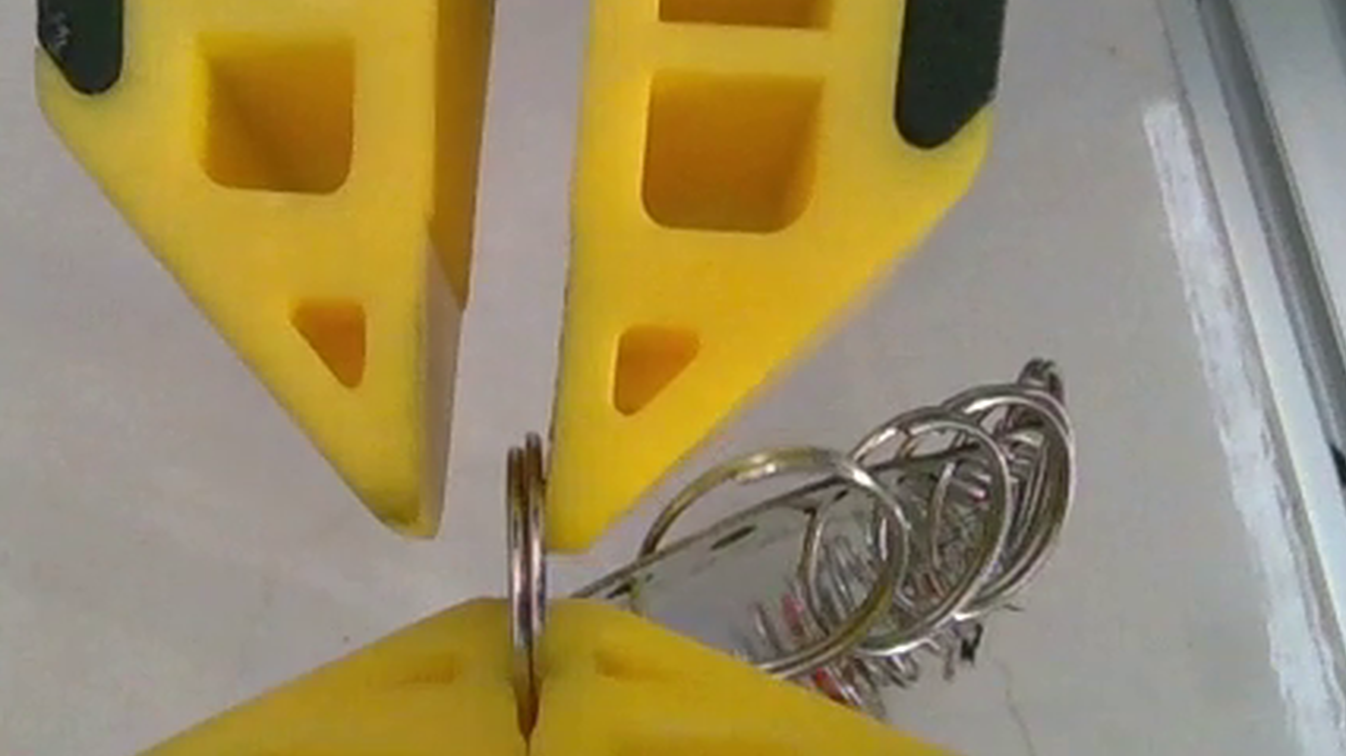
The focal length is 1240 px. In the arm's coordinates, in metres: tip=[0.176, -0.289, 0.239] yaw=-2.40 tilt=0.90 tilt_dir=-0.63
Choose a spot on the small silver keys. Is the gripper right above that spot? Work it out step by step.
Small silver keys: at (909, 524)
Where the gripper would land: (775, 737)
Offset right in the picture ≈ 0.036 m
Offset up in the picture ≈ 0.043 m
Picture right, in the arm's axes = (cos(yaw), sin(yaw)) = (cos(-2.40), sin(-2.40)) = (-0.737, -0.675)
Picture up, in the arm's axes = (-sin(yaw), cos(yaw)) = (0.675, -0.737)
Move = offset right · picture right + offset up · picture up = 0.036 · (-0.737, -0.675) + 0.043 · (0.675, -0.737) = (0.002, -0.056) m
Target = tip + move = (0.176, -0.289) + (0.002, -0.056) = (0.178, -0.345) m
Distance to move = √(0.002² + (-0.056)²) = 0.056 m
Lined up (within 0.02 m)? 0.056 ≥ 0.02, so no
